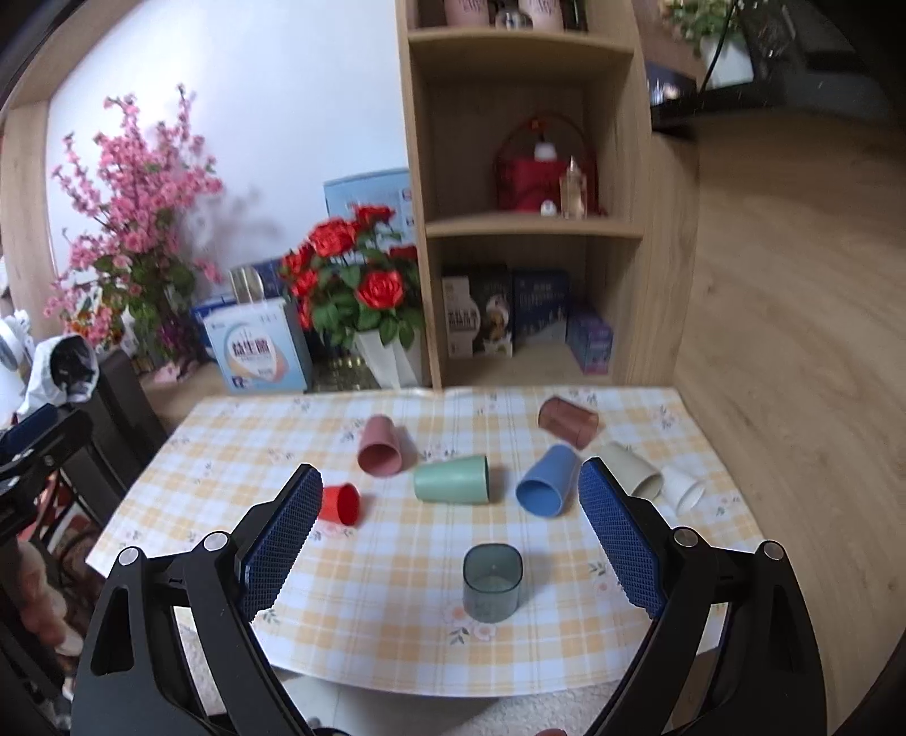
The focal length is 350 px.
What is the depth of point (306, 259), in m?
0.605
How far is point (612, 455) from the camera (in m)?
0.482
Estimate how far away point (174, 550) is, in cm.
39.8
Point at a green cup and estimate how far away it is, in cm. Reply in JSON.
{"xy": [454, 481], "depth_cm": 46.9}
